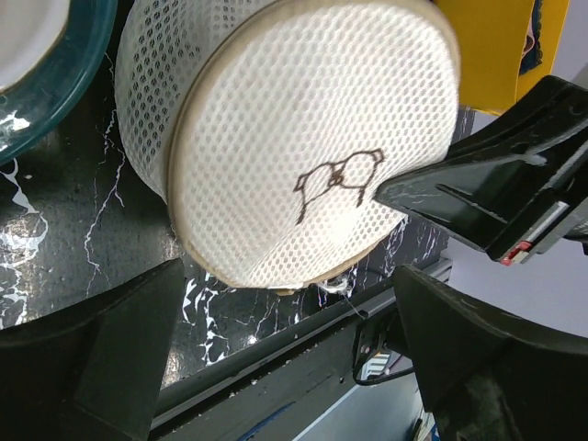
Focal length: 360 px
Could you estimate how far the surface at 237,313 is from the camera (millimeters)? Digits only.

312

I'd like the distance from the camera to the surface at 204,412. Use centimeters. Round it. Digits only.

31

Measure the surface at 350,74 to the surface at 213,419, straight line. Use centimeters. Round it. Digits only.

31

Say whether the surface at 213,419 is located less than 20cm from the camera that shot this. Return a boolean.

false

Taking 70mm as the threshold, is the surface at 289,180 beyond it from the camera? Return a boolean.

true

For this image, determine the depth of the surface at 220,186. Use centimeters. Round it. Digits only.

15

